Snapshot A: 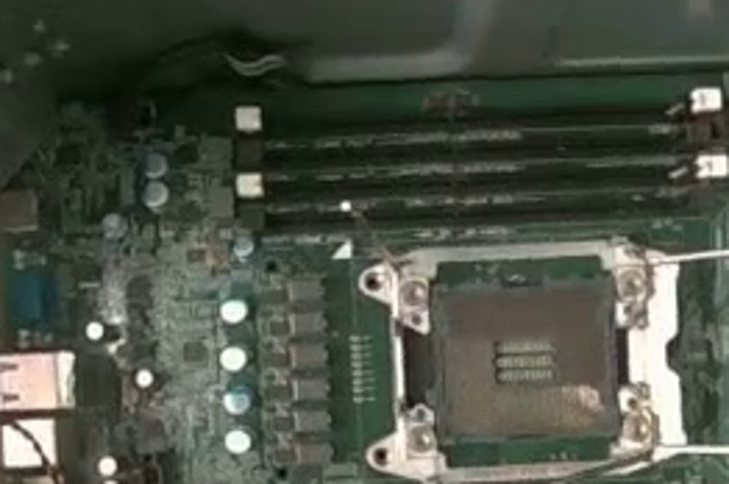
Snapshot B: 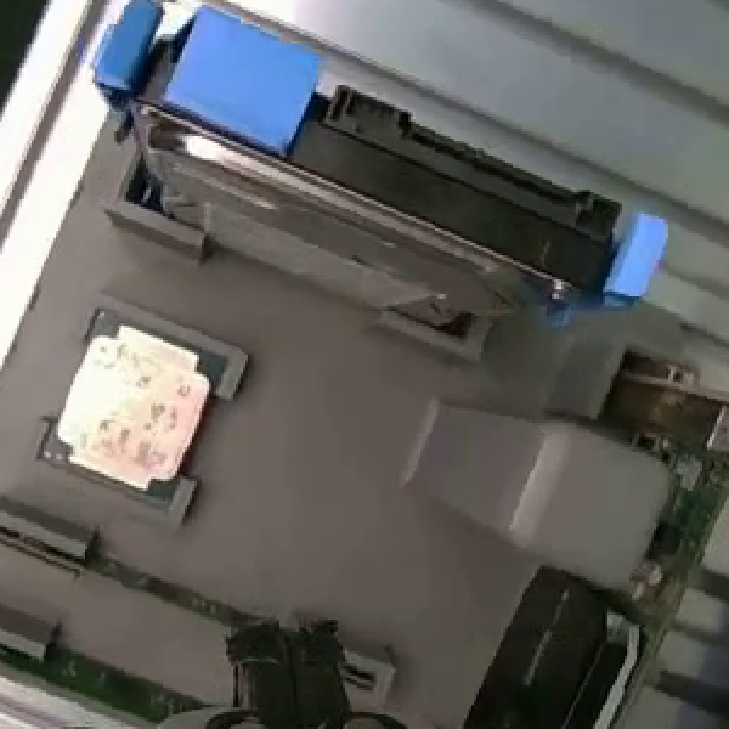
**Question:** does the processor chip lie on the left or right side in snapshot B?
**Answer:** left

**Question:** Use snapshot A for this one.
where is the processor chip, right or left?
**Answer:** right

